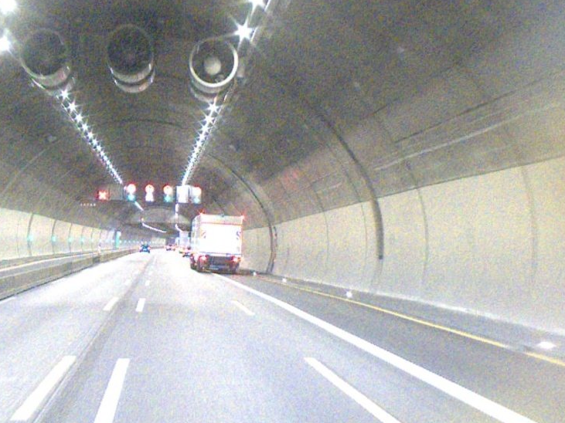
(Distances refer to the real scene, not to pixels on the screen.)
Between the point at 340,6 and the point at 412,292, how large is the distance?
10284 millimetres

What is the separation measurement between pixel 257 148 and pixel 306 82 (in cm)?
2286

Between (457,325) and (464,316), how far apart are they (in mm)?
2310

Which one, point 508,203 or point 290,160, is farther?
point 290,160

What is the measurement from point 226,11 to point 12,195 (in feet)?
134

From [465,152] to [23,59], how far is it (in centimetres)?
1466

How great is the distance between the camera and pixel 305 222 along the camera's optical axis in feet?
203

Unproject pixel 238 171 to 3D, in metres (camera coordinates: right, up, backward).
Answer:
(-2.82, 2.43, -79.38)

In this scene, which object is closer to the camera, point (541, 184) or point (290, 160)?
point (541, 184)

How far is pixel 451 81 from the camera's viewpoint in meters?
26.2

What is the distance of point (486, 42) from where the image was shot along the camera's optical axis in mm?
22592

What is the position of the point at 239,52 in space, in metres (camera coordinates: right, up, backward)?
(-1.36, 4.83, -39.99)

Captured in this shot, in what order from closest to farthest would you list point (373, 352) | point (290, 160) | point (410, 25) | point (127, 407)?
point (127, 407)
point (373, 352)
point (410, 25)
point (290, 160)

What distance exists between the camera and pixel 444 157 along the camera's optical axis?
30481 millimetres

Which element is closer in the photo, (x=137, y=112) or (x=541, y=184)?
(x=541, y=184)

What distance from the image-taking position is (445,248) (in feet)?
106

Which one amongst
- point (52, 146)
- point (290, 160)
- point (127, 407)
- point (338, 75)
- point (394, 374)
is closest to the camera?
point (127, 407)

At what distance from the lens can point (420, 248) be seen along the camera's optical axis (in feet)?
116

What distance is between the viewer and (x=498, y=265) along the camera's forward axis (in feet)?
89.4

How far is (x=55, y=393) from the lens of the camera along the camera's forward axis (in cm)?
1241

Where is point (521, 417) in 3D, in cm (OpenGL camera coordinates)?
(215, -177, -1138)

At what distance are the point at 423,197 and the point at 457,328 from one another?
11227mm

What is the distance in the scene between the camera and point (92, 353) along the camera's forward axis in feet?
55.8
